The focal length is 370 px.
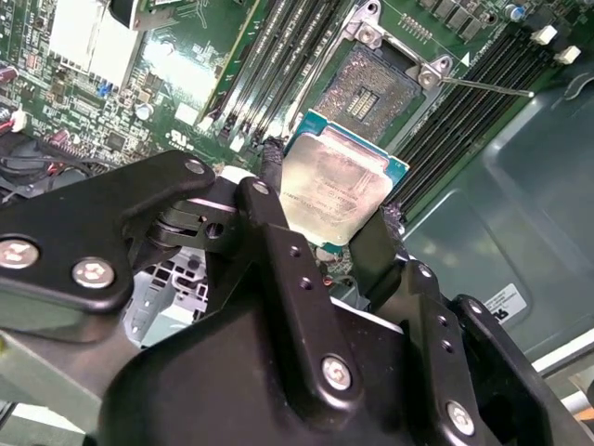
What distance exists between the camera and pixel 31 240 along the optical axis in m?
0.060

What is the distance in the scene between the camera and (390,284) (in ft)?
0.406

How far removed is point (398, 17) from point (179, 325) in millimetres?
235

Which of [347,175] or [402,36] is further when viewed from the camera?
[402,36]

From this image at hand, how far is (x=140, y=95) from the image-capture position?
0.786ft

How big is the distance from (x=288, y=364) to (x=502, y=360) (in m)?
0.064

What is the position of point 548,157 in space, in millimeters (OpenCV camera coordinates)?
(144, -36, 208)

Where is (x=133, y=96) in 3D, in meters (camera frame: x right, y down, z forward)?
(-0.107, -0.082, 0.241)

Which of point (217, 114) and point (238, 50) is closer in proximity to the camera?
point (238, 50)

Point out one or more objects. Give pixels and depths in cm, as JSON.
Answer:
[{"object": "cpu", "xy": [344, 177], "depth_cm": 13.9}]

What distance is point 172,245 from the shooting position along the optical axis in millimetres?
100

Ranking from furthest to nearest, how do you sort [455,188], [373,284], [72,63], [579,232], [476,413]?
[455,188] → [72,63] → [579,232] → [373,284] → [476,413]

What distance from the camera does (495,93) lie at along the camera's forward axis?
23.0 cm

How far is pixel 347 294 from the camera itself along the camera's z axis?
33.1 centimetres

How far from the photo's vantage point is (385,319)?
0.111 meters

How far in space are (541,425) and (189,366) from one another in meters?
0.076

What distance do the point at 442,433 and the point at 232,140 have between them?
0.210 m

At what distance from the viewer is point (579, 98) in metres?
0.208
